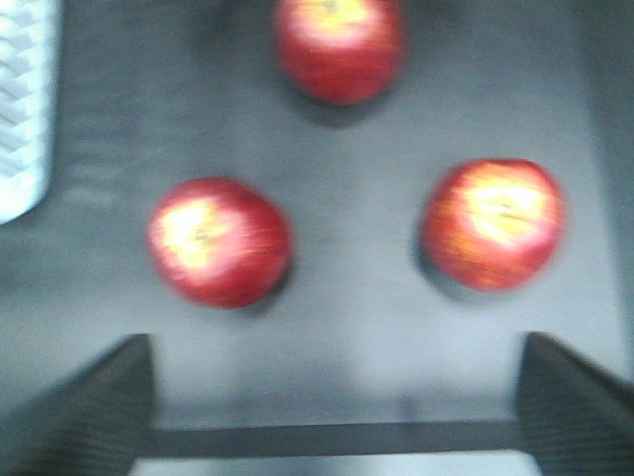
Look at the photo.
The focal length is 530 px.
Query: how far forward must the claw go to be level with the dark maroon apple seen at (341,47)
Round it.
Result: 19 centimeters along the approach axis.
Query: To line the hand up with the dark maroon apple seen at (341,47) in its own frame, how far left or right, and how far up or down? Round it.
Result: Move the gripper 1 centimeter to the right and 7 centimeters up.
